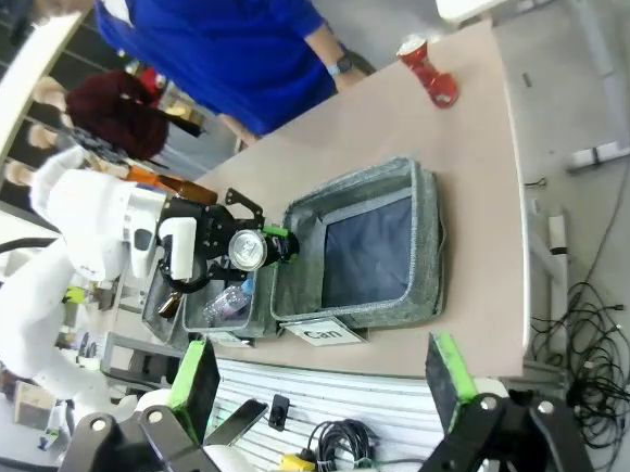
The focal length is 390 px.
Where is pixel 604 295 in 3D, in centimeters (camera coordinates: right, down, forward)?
(92.8, 18.8, 101.3)

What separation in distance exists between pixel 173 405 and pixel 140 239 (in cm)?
43.7

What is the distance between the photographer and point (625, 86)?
117.5cm

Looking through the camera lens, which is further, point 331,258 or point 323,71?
point 323,71

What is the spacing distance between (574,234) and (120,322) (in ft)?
8.30

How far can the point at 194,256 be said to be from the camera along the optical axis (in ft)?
1.70

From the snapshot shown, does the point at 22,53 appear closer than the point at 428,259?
No

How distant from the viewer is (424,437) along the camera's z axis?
1.909 ft

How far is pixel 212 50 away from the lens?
813 millimetres

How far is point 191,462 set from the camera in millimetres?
77

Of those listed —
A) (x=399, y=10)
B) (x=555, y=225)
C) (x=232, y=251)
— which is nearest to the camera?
(x=232, y=251)

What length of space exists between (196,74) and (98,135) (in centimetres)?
150.5

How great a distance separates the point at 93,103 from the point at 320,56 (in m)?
1.65

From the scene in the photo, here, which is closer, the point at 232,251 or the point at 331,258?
the point at 232,251

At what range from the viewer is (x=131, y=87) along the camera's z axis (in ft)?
6.86

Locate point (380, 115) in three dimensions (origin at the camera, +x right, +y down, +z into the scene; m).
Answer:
(0.127, -0.232, 0.729)

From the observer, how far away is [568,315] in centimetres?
104.9

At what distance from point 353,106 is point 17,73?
6156mm

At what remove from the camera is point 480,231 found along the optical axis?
1.633 ft

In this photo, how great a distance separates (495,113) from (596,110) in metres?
1.12

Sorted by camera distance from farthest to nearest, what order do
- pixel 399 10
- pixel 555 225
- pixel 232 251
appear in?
pixel 399 10
pixel 555 225
pixel 232 251

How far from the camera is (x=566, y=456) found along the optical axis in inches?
2.83

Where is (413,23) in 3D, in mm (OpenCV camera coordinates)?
(605, -1307, 2128)
